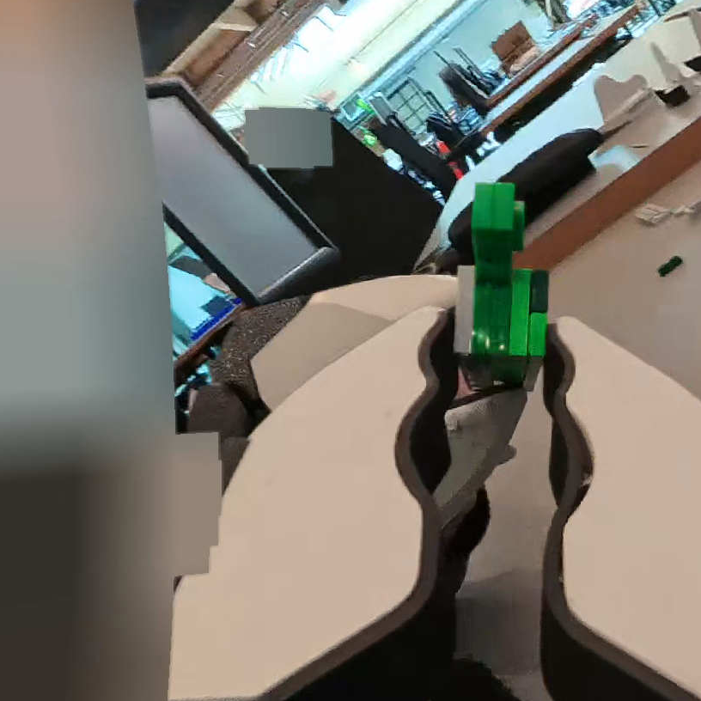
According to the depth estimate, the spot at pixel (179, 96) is 98.1 centimeters from the camera.
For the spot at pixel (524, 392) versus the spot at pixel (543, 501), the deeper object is the spot at pixel (543, 501).
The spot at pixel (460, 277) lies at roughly 12.5 centimeters from the camera.
